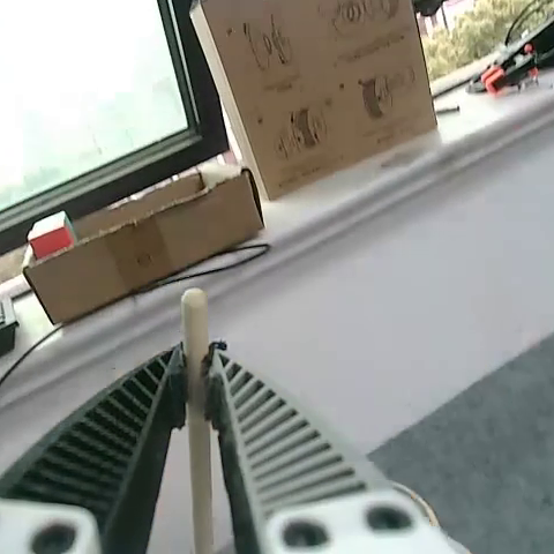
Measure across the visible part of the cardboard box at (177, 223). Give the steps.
Actual size ~ 18.1 cm
Edges: (33, 289), (255, 188)
Size in pixels = sqrt((255 - 33)**2 + (289 - 188)**2) = 244 px
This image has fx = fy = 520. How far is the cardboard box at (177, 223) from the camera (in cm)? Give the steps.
Depth = focal length * actual size / size in pixels = 520 * 18.1 / 244 = 38.6 cm
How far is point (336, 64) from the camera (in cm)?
46.2
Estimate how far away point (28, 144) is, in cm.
70.7
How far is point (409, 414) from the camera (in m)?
0.550
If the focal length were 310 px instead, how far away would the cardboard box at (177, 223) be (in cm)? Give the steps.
Depth = focal length * actual size / size in pixels = 310 * 18.1 / 244 = 23.0 cm
